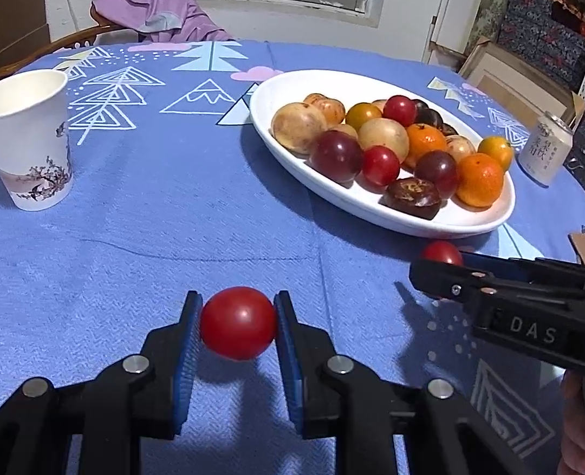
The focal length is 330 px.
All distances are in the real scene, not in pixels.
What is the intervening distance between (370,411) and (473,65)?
1.68 m

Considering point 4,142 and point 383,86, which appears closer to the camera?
point 4,142

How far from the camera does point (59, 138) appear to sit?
16.4 centimetres

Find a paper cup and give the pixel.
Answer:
(25,140)

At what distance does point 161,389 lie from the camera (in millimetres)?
70

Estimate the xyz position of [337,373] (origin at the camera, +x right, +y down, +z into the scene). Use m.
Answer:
(0.012, 0.034, 0.078)

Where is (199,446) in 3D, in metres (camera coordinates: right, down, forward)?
(-0.035, 0.090, 0.118)

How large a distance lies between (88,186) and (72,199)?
0.056 ft

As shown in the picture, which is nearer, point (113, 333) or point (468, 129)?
point (113, 333)

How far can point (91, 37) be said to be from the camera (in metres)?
0.75

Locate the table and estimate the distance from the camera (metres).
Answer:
(134, 215), 0.196 metres

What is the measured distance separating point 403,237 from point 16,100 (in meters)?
0.29

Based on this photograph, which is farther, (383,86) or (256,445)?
(383,86)

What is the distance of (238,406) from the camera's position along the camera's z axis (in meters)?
0.14

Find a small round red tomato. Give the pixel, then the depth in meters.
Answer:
[238, 322], 0.106 meters

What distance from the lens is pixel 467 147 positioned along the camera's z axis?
273mm

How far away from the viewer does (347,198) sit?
0.638 ft

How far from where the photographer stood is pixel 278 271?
191mm

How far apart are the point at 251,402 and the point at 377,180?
172 millimetres

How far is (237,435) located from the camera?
0.412ft
